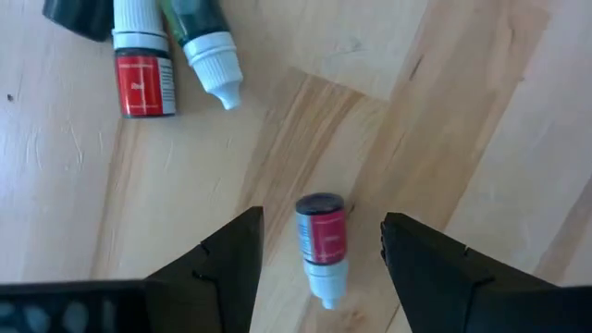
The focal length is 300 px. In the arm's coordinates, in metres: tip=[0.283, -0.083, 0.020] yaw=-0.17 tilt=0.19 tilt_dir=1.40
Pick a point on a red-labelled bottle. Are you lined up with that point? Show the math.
Red-labelled bottle: at (322, 242)
Where the gripper would land: (324, 217)
Offset right in the image ≈ -0.001 m
Offset up in the image ≈ -0.010 m
Image right, in the arm's axes = (cos(yaw), sin(yaw)) = (cos(-0.17), sin(-0.17)) = (0.986, -0.169)
Image up, in the arm's axes = (-sin(yaw), cos(yaw)) = (0.169, 0.986)
Move = offset right × image right + offset up × image up = -0.001 × (0.986, -0.169) + (-0.010) × (0.169, 0.986) = (-0.003, -0.010) m
New position = tip + move = (0.283, -0.083) + (-0.003, -0.010) = (0.280, -0.093) m
Length of the move = √((-0.003)² + (-0.010)²) = 0.010 m
Lined up (within 0.02 m)? 0.010 < 0.02, so yes
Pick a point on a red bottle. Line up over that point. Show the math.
Red bottle: at (143, 75)
Where the gripper would land: (324, 217)
Offset right in the image ≈ -0.064 m
Offset up in the image ≈ 0.053 m
Image right, in the arm's axes = (cos(yaw), sin(yaw)) = (cos(-0.17), sin(-0.17)) = (0.986, -0.169)
Image up, in the arm's axes = (-sin(yaw), cos(yaw)) = (0.169, 0.986)
Move = offset right × image right + offset up × image up = -0.064 × (0.986, -0.169) + 0.053 × (0.169, 0.986) = (-0.054, 0.063) m
New position = tip + move = (0.283, -0.083) + (-0.054, 0.063) = (0.229, -0.020) m
Length of the move = √((-0.054)² + 0.063²) = 0.083 m
Already lined up (within 0.02 m)? 0.083 ≥ 0.02, so no
